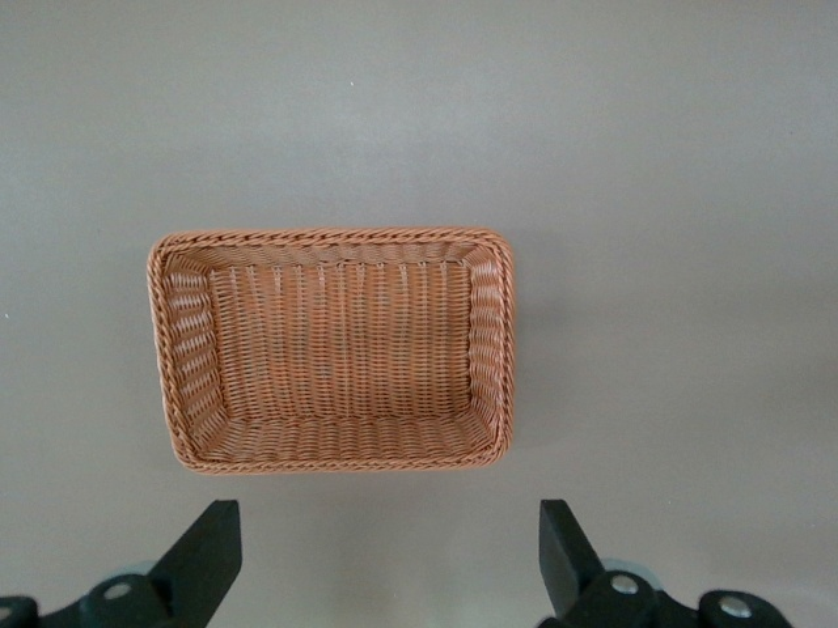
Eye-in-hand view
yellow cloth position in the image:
yellow cloth not found
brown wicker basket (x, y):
[327, 234]
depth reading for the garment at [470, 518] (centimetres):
garment not found
